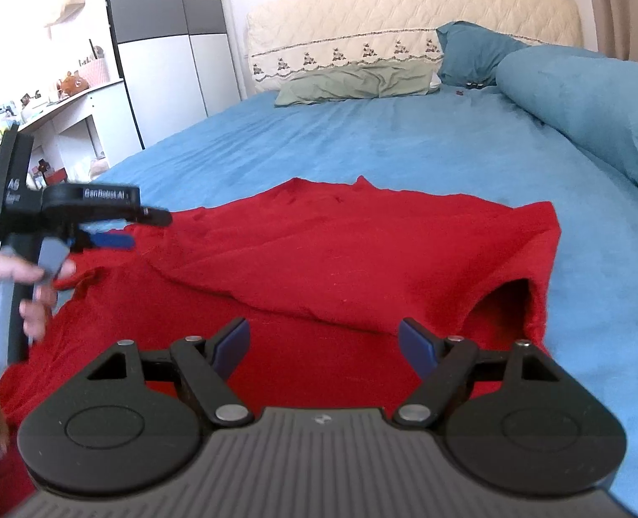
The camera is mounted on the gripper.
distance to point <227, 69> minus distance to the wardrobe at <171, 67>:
40.5 centimetres
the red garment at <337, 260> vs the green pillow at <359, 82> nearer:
the red garment
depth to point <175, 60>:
115.3 centimetres
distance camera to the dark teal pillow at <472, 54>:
97.9 centimetres
